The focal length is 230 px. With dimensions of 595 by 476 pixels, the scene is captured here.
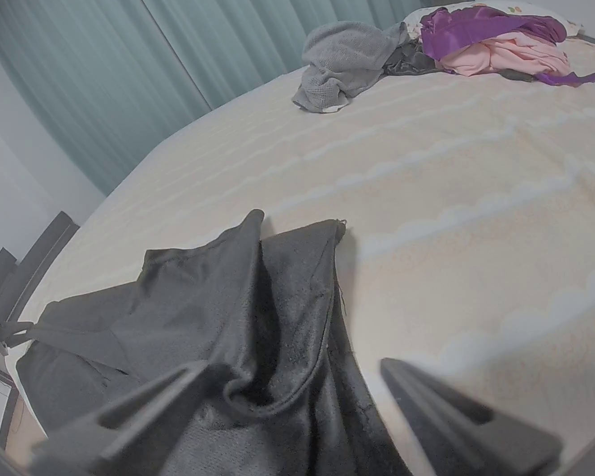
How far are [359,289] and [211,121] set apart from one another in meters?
0.949

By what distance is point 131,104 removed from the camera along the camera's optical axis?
141.3 cm

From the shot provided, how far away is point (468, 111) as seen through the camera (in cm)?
20.1

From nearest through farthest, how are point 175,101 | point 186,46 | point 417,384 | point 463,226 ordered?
1. point 417,384
2. point 463,226
3. point 186,46
4. point 175,101

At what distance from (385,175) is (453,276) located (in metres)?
0.105

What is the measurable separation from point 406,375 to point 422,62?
1.593ft

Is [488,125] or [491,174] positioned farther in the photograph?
[488,125]

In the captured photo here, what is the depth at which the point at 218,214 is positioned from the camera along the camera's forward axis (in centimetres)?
25.1

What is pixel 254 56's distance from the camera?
4.019 ft

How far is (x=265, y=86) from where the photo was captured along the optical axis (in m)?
0.958

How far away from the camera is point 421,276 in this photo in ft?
0.378

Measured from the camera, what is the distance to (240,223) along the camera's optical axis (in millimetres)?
220

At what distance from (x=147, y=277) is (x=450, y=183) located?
10.57 inches

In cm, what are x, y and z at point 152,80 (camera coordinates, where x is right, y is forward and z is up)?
(-102.2, 129.4, 113.5)

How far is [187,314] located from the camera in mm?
173

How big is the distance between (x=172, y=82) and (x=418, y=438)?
1945 millimetres

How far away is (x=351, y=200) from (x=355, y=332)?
10.4cm

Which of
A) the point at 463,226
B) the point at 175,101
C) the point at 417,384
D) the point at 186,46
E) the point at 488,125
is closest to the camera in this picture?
the point at 417,384

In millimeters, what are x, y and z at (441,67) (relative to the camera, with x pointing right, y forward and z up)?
(244, 303, 289)

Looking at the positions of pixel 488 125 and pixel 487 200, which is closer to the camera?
pixel 487 200

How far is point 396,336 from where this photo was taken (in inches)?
3.96

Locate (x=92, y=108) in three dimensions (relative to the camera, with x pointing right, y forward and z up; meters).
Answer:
(-1.712, 1.387, 1.120)

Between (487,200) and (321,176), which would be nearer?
(487,200)
